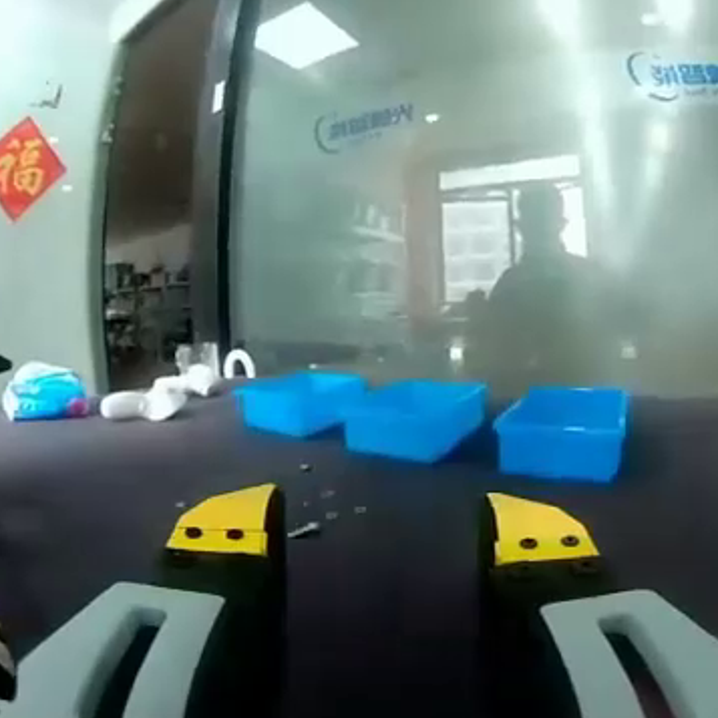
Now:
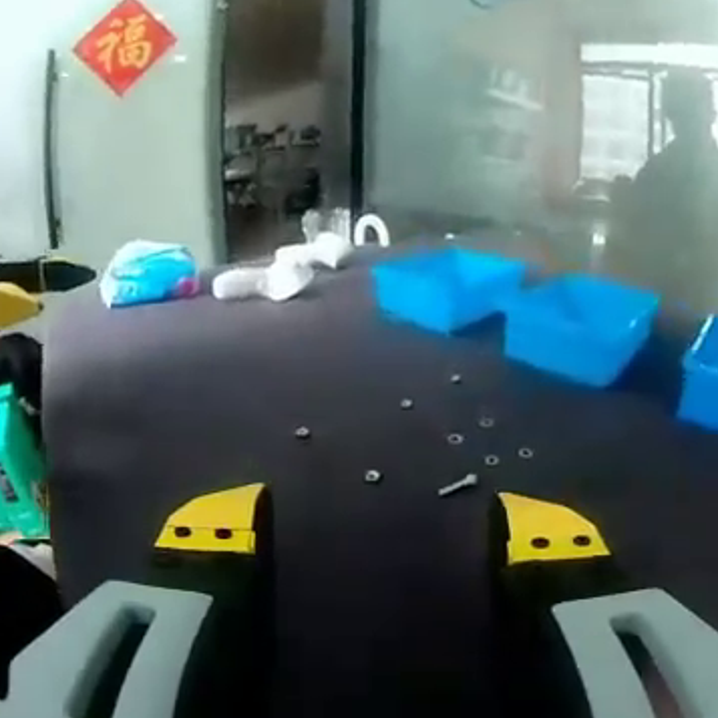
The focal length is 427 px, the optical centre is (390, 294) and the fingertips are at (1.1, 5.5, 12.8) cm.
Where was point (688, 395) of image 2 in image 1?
[504, 451]
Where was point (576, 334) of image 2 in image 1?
[408, 423]
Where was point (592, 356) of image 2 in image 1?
[423, 439]
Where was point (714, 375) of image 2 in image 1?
[522, 429]
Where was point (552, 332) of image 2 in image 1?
[386, 424]
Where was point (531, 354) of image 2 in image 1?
[369, 444]
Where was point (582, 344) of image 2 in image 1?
[413, 430]
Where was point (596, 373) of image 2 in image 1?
[427, 451]
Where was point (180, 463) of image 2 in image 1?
[90, 542]
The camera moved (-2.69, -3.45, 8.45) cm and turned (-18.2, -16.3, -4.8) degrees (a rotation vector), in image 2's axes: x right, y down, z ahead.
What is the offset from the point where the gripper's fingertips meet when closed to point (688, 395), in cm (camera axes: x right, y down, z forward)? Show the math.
Same point in image 1: (504, 451)
Lens distortion: too large to triangulate
Depth by eye: about 25.8 cm
Right of the camera: about 22.4 cm
Down from the camera: about 7.6 cm
From the fingertips = (right, down, depth) - fingertips = (22.4, 7.6, 25.8) - (1.1, 5.5, 12.8) = (21.3, 2.1, 13.0) cm
Between the fingers? no
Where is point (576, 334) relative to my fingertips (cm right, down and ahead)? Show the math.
Same point in image 1: (408, 423)
Lens distortion: too large to triangulate
Depth by eye: about 32.6 cm
Right of the camera: about 15.2 cm
Down from the camera: about 3.3 cm
From the fingertips = (right, down, depth) - fingertips = (15.2, 3.3, 32.6) - (1.1, 5.5, 12.8) = (14.1, -2.2, 19.8) cm
Between the fingers? no
